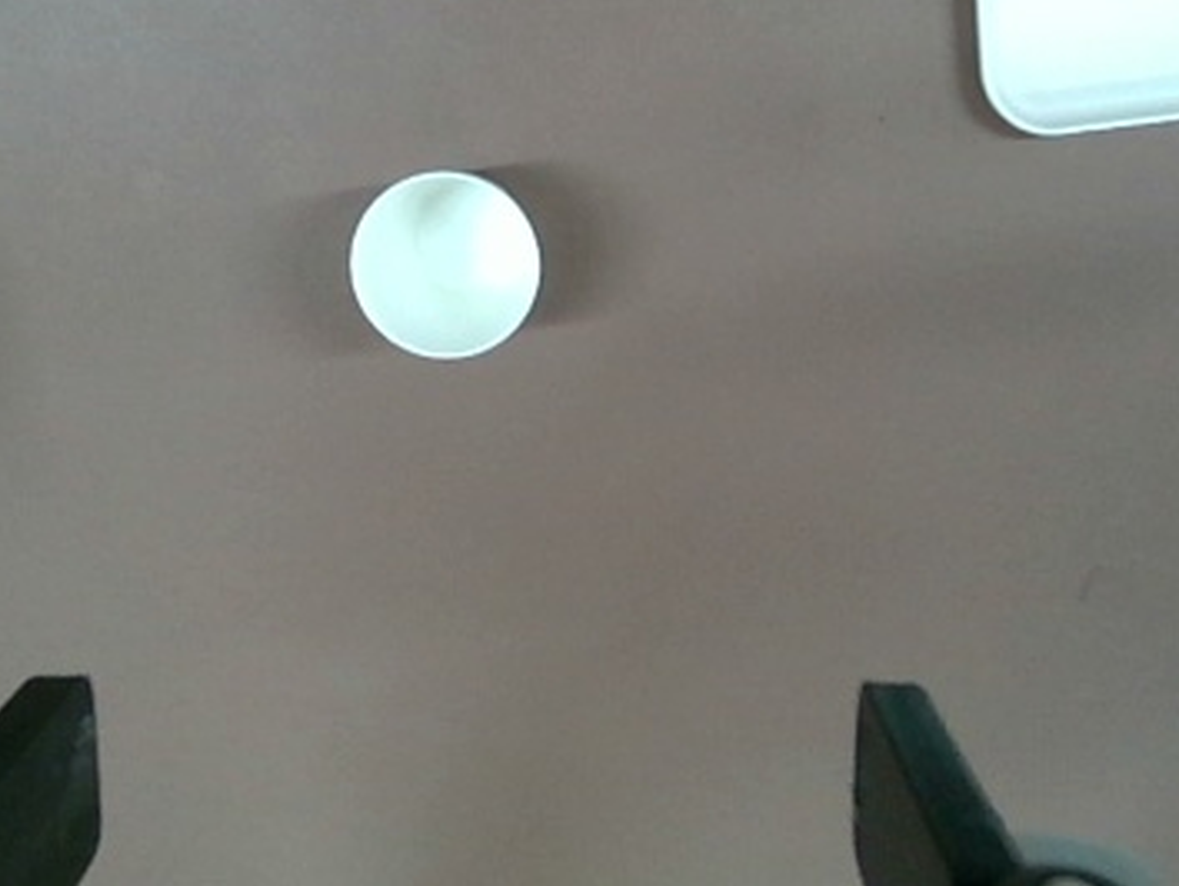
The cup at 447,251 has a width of 0.077m.
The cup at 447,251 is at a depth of 0.564m.
